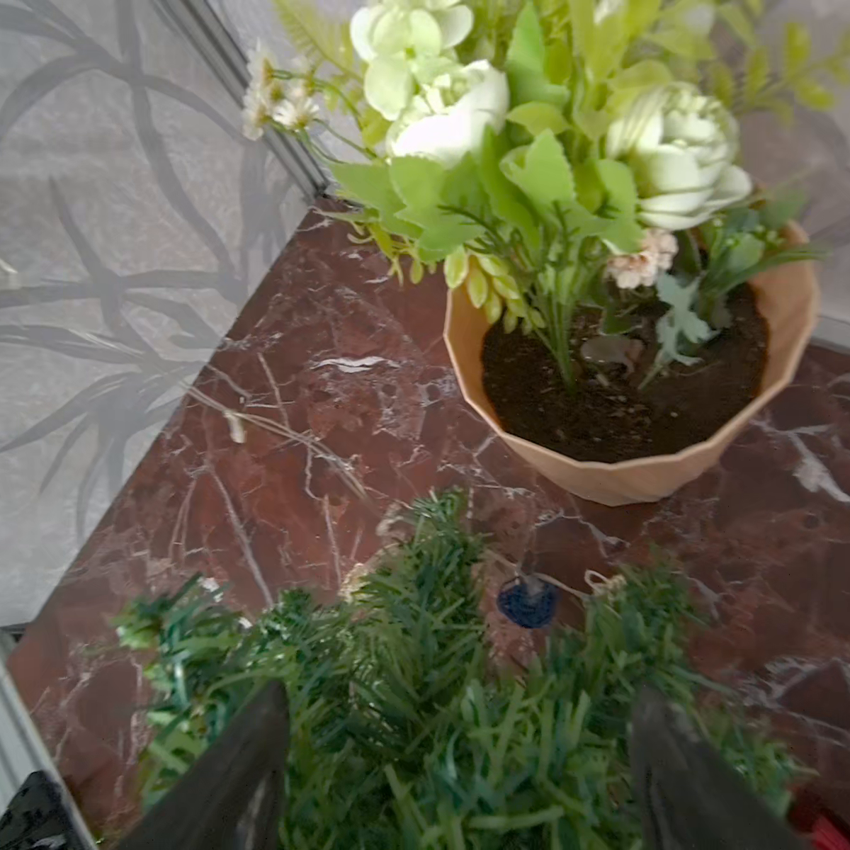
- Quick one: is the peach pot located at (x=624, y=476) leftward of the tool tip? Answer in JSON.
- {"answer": false}
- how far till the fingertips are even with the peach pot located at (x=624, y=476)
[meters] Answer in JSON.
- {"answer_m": 0.157}
